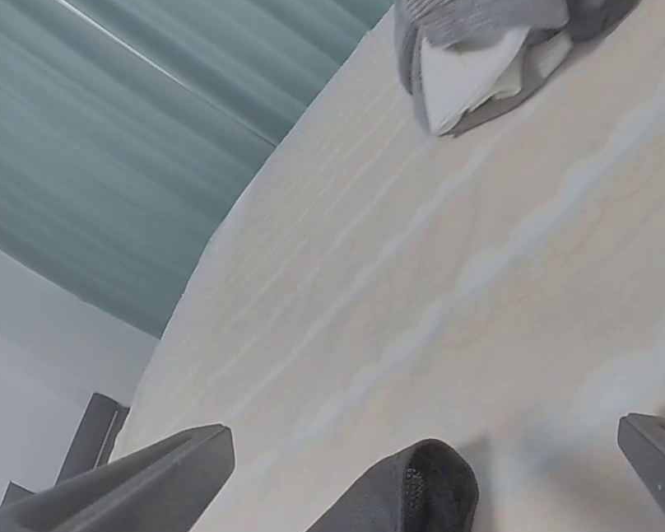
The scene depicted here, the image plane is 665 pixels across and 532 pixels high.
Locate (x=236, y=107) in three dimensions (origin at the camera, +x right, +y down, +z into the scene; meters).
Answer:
(-0.382, -0.596, 1.584)

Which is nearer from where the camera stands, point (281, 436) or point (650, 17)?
point (650, 17)

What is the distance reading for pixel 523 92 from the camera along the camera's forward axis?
0.204 meters

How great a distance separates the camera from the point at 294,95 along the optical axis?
1.530 m

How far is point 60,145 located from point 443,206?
2.065 m

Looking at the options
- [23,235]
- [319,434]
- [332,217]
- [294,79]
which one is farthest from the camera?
[23,235]

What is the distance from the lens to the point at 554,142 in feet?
0.556

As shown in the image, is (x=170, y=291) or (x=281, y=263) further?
(x=170, y=291)

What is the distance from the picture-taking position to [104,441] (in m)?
2.184

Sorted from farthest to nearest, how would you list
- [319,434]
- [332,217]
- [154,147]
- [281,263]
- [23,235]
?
[23,235] → [154,147] → [281,263] → [332,217] → [319,434]

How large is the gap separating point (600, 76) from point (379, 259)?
164 mm

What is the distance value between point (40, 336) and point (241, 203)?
177.4 cm

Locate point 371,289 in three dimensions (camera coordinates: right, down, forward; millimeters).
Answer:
(23, 14, 258)

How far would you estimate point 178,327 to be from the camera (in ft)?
3.463

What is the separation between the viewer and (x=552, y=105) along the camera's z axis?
18.2 cm

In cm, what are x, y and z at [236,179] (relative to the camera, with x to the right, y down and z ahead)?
(-41.2, -35.9, 180.2)

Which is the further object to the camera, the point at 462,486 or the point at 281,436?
the point at 281,436

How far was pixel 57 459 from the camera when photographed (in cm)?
211.8

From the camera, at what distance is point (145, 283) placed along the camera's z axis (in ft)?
7.582

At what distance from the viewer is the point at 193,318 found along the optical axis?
87.1cm

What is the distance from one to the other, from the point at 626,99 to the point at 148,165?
1937mm

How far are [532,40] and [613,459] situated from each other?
0.188 m

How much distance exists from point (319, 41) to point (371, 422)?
1.464 metres
